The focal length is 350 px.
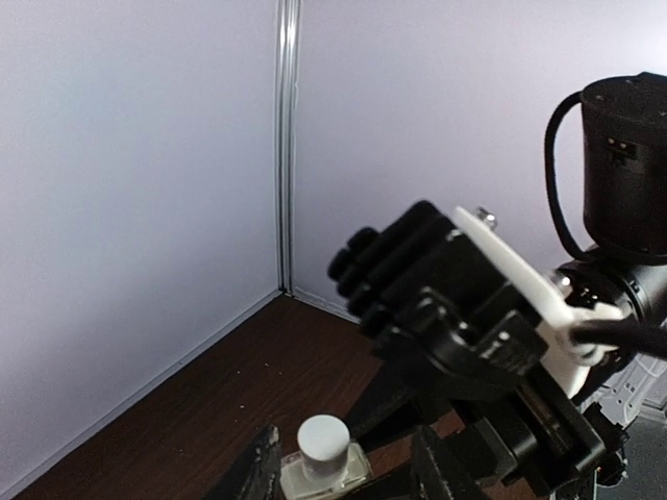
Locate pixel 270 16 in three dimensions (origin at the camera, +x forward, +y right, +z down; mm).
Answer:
(607, -153, -515)

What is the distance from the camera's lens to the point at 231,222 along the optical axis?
2.334 ft

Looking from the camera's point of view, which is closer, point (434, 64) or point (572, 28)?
point (572, 28)

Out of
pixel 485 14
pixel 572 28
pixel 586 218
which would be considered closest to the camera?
pixel 586 218

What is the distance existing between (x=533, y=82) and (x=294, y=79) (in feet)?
1.601

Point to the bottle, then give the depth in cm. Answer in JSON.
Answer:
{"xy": [324, 463], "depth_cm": 9.3}

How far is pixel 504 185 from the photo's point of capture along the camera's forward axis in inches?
22.33

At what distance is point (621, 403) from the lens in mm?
362

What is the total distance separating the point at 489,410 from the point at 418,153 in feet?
1.945

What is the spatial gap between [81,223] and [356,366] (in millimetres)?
555

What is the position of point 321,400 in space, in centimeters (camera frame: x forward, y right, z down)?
(59.5, -3.9, 25.1)

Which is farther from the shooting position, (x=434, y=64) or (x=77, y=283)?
(x=434, y=64)

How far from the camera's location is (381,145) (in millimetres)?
661

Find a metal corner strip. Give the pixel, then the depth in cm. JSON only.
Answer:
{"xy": [283, 146], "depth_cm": 76.0}

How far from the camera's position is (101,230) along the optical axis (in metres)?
0.454

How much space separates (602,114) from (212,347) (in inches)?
29.22

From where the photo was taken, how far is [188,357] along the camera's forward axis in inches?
26.11

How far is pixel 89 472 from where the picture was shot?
0.391 metres

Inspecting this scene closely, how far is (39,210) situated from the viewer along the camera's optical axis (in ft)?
1.157
